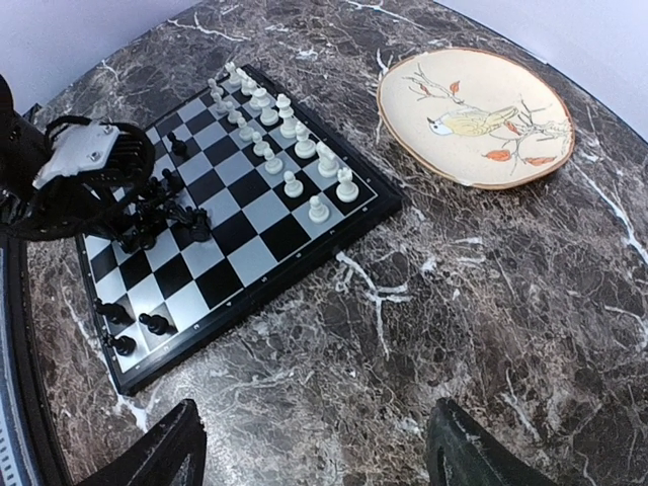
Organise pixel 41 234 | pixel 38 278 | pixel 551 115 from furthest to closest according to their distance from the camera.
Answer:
pixel 38 278 > pixel 551 115 > pixel 41 234

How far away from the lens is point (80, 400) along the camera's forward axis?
0.831 ft

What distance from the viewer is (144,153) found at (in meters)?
0.22

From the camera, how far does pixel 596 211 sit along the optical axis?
24.7 centimetres

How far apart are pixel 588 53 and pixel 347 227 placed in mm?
392

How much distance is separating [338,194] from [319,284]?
72 millimetres

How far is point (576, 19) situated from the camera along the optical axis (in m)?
0.28

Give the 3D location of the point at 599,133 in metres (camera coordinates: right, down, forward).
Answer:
(0.318, -0.123, 0.283)

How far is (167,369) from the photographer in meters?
0.25

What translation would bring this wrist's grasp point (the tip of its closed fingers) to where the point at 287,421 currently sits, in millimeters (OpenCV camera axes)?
(-20, 74, 131)

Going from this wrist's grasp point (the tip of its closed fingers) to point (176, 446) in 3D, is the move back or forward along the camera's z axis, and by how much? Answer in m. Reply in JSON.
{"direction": "back", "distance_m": 0.019}

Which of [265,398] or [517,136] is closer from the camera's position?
[265,398]

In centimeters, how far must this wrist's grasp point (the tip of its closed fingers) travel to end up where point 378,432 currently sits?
14.7

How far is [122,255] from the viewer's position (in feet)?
0.97

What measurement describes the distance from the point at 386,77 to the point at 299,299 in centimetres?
24.0

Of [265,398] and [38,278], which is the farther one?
[38,278]

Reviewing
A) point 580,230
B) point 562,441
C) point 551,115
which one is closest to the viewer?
point 562,441

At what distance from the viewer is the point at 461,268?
0.828 ft

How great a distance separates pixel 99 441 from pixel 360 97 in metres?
0.43

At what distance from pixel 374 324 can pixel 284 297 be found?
2.86 inches

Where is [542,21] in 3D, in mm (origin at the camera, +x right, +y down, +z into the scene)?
(302, -295, 326)

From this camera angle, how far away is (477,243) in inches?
10.19

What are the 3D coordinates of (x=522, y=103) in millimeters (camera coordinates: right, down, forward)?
(221, -148, 302)

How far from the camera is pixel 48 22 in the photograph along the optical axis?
459 mm

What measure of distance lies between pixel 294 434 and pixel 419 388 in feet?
0.31

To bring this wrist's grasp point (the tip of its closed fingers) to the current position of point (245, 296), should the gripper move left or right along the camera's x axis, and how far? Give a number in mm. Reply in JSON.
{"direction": "left", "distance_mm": 52}

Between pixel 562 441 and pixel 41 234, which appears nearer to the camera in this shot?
pixel 562 441
